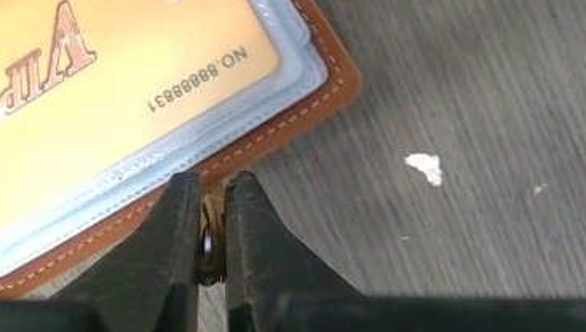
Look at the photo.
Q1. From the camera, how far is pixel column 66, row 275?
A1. 16.2 cm

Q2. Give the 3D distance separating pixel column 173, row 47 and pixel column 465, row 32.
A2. 6.8 cm

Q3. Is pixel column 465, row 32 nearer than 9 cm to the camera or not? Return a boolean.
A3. false

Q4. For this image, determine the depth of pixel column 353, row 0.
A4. 16.2 cm

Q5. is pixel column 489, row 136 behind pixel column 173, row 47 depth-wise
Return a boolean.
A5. true

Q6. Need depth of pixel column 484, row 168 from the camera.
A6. 17.3 cm

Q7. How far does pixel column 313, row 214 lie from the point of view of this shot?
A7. 18.0 cm

